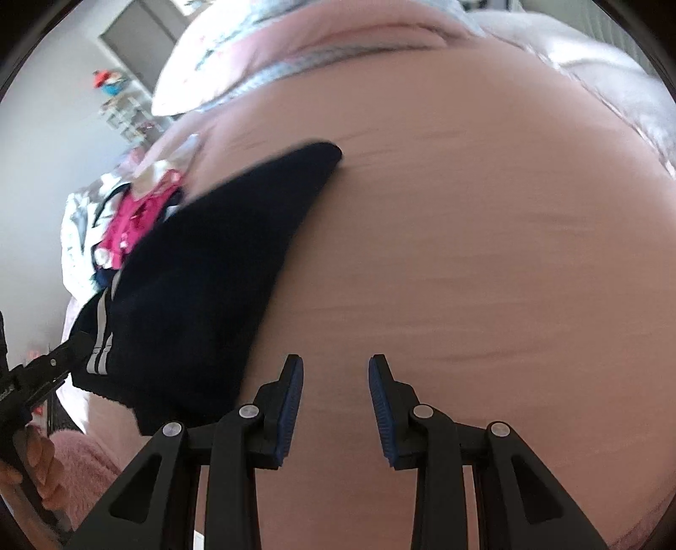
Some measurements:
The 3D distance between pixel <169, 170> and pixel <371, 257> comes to 45 centimeters.
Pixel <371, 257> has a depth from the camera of 18 centimeters.
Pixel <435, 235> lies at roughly 17 centimeters from the camera.
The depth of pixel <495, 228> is 16 centimeters.
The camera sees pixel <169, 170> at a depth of 38 centimeters.
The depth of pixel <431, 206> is 18 centimeters.
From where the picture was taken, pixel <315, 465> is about 14 centimeters away.
